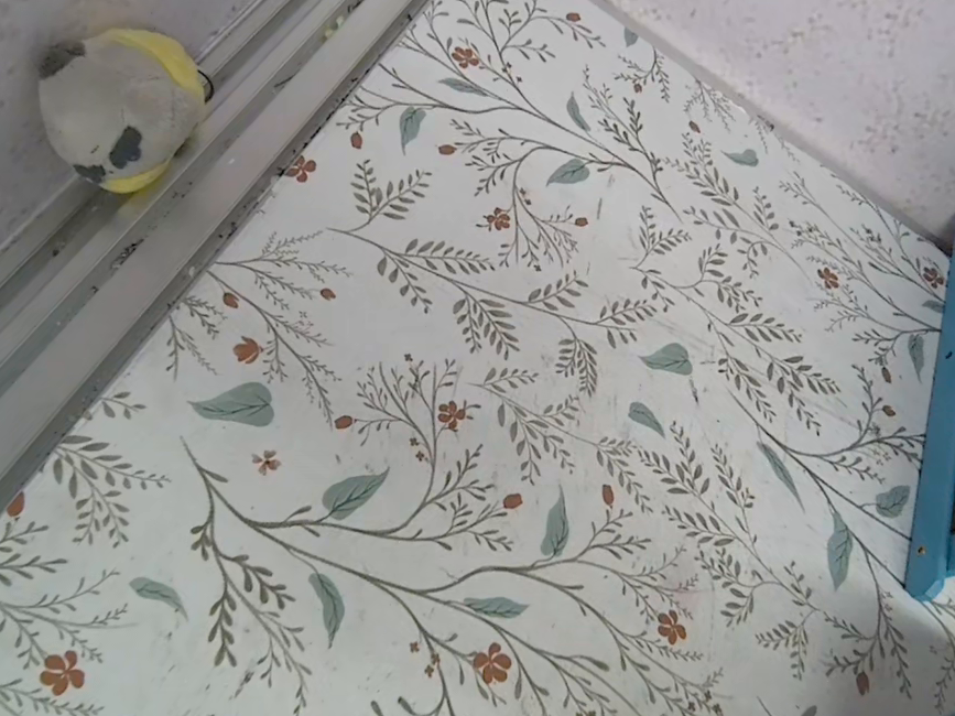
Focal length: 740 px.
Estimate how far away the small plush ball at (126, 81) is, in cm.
32.6
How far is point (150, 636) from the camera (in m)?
0.273
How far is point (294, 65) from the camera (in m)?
0.414
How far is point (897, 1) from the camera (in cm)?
44.5
